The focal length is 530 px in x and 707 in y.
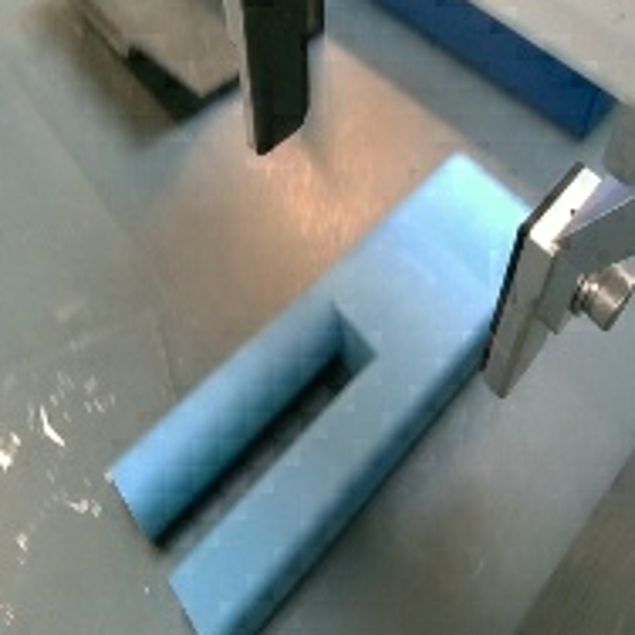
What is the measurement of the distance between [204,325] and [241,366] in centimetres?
3.7

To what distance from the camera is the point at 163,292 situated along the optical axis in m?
0.201

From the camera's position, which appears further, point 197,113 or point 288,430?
point 197,113

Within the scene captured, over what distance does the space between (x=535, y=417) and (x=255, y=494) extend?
0.094m

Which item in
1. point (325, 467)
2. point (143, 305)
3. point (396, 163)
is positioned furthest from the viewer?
point (396, 163)

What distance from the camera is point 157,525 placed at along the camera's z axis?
0.148m

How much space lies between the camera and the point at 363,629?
0.142 meters

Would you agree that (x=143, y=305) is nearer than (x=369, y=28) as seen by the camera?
Yes

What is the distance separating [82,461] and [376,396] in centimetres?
9.4

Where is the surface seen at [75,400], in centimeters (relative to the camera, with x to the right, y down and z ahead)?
(-8.0, 2.1, 17.9)

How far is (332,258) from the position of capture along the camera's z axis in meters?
0.207

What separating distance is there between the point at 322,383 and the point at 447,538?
0.182 feet

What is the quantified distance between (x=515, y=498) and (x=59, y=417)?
14.7cm

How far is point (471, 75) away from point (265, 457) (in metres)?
0.182

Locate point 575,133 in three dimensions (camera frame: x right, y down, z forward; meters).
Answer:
(0.118, -0.063, 0.236)

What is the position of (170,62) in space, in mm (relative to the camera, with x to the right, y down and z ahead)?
(-70, -92, 260)

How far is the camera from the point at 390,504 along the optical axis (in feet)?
0.521

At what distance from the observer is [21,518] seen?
0.527 ft

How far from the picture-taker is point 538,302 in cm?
11.0

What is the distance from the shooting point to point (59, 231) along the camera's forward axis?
217mm

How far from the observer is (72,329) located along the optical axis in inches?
7.62

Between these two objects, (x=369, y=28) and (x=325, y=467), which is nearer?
(x=325, y=467)

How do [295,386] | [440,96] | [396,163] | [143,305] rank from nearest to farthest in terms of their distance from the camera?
[295,386] < [143,305] < [396,163] < [440,96]
